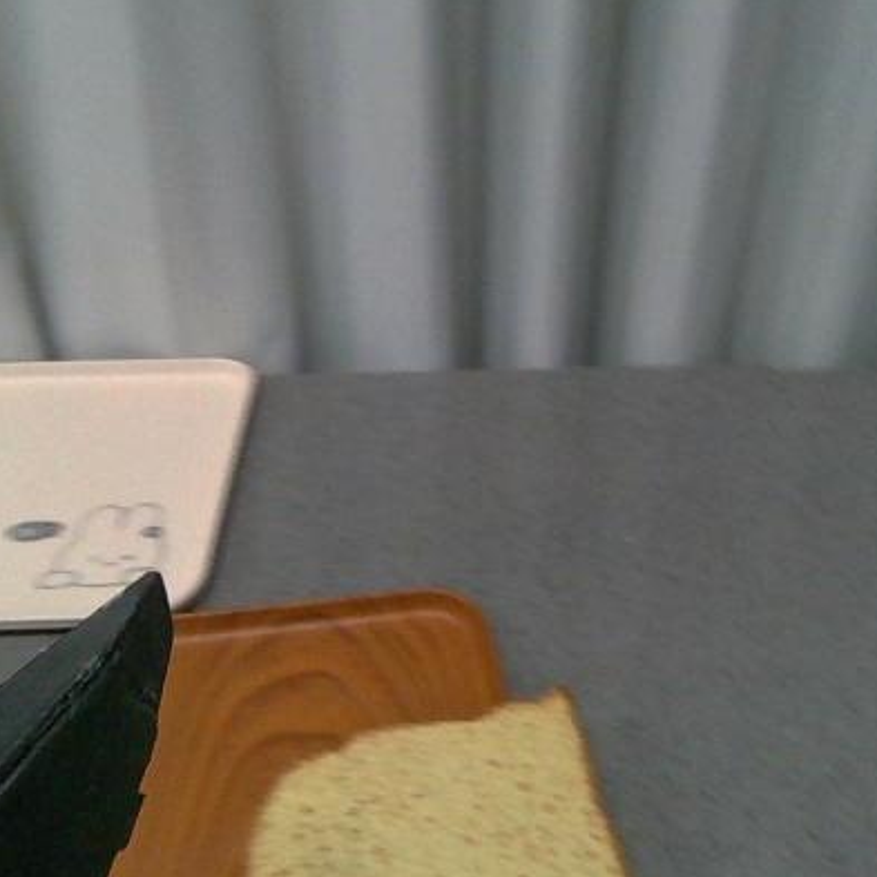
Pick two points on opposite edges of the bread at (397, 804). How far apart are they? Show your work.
Actual span ≈ 13.5 cm
Opposite edges: (266, 804), (599, 804)
Apparent span = 599 - 266 = 333 px
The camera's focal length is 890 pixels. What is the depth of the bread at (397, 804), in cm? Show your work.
Distance from the camera = focal length × actual span / apparent span = 890 × 13.5 / 333 = 36.1 cm
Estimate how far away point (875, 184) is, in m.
0.638
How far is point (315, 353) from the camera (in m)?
0.708
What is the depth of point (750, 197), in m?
0.675
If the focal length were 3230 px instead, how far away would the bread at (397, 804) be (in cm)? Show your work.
Distance from the camera = focal length × actual span / apparent span = 3230 × 13.5 / 333 = 130.9 cm
